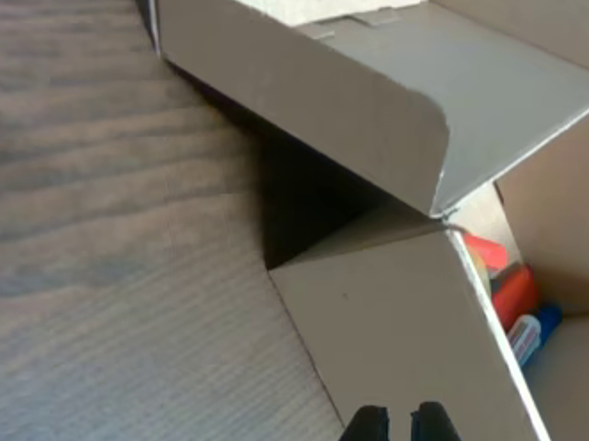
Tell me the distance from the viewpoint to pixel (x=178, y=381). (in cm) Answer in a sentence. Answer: The distance from the camera to pixel (x=178, y=381) is 22.2 centimetres.
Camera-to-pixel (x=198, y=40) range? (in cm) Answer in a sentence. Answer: Relative to the camera, pixel (x=198, y=40) sits at a depth of 22.5 centimetres.
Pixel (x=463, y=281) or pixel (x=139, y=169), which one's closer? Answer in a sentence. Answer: Looking at pixel (x=139, y=169) and pixel (x=463, y=281), what sits nearer the lens is pixel (x=463, y=281).
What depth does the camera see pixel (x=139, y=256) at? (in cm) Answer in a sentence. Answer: The camera's distance to pixel (x=139, y=256) comes out to 22.4 centimetres.
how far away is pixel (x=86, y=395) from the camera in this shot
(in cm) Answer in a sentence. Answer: From where the picture was taken, pixel (x=86, y=395) is about 20.3 centimetres away.
